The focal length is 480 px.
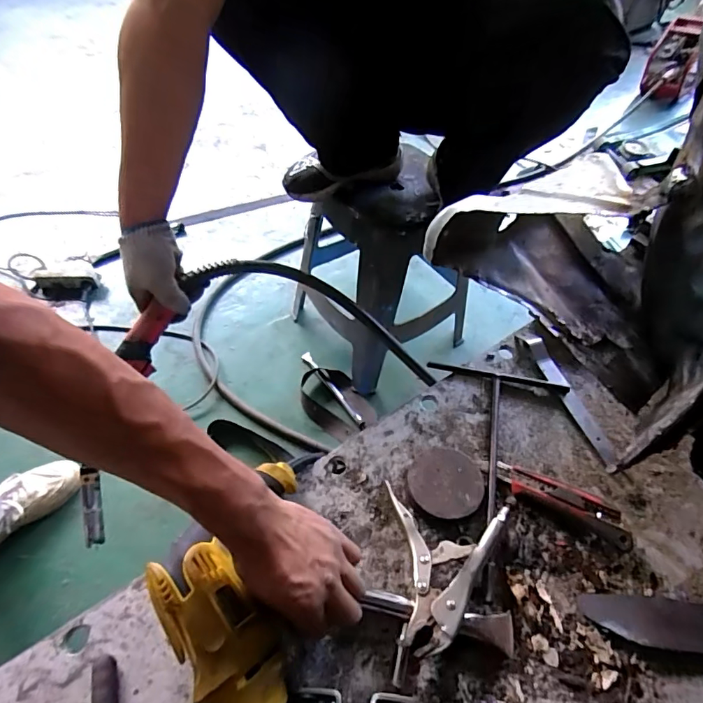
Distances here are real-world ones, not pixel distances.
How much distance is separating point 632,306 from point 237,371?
3.711ft

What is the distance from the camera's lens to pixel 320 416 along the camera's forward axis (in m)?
1.20

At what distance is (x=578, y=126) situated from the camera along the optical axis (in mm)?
2243

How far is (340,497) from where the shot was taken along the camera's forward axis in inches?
20.95

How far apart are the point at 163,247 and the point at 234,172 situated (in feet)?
4.86

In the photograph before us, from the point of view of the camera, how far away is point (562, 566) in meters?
0.50

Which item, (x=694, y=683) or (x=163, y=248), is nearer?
(x=694, y=683)

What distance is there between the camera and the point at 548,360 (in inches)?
25.76

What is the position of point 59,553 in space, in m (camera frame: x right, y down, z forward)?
(-0.605, 0.419, 0.985)

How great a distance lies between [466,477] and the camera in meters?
0.53

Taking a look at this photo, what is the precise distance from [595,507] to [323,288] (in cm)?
46.8

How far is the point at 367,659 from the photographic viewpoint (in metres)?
0.44

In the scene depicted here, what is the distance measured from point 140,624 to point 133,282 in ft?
1.35

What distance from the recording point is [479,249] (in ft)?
0.81

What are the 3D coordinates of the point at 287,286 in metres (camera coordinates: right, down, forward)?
(-0.199, -0.201, 1.476)

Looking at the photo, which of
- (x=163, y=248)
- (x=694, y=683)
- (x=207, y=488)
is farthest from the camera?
(x=163, y=248)

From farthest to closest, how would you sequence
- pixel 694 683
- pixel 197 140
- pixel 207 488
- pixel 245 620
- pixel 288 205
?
1. pixel 197 140
2. pixel 288 205
3. pixel 694 683
4. pixel 245 620
5. pixel 207 488

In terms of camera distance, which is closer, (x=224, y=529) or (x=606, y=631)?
(x=224, y=529)

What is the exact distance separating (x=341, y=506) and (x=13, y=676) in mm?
326

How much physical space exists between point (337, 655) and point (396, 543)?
11.7 centimetres

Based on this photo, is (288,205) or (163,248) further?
(288,205)

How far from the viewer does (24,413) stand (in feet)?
1.00

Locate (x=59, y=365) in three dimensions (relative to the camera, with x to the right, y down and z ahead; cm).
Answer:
(-18.0, 0.8, 29.2)
